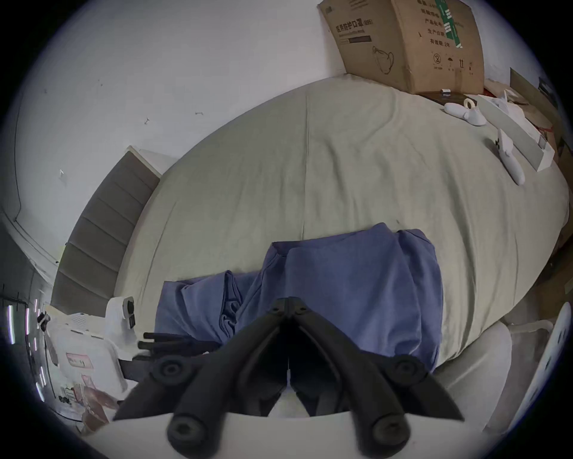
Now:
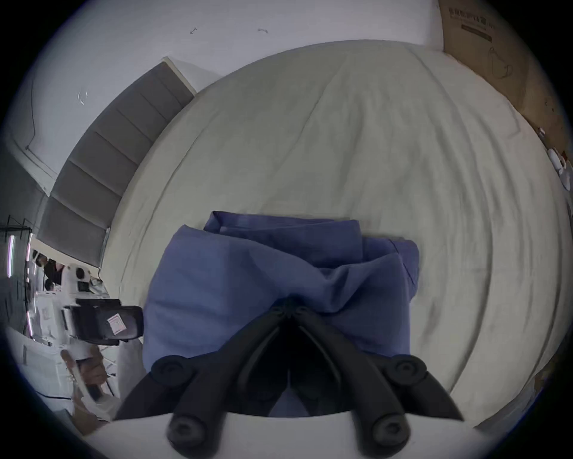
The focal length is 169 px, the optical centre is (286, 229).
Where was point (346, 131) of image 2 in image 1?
[232, 209]
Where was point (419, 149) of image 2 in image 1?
[265, 206]
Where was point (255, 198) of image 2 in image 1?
[195, 258]
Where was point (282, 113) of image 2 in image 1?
[207, 203]
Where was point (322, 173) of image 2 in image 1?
[219, 238]
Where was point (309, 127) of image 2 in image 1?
[217, 211]
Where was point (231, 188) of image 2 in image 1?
[185, 255]
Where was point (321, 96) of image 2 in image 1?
[226, 184]
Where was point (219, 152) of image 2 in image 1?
[179, 235]
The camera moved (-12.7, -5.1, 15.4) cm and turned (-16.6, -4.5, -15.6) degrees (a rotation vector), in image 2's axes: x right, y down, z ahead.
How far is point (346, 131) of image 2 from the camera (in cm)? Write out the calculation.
In image 1: (232, 209)
Lens distortion: too large to triangulate
Depth by eye ~ 16.4 cm
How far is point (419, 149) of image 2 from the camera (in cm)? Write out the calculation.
In image 1: (265, 206)
Lens distortion: too large to triangulate
Depth by eye ~ 12.6 cm
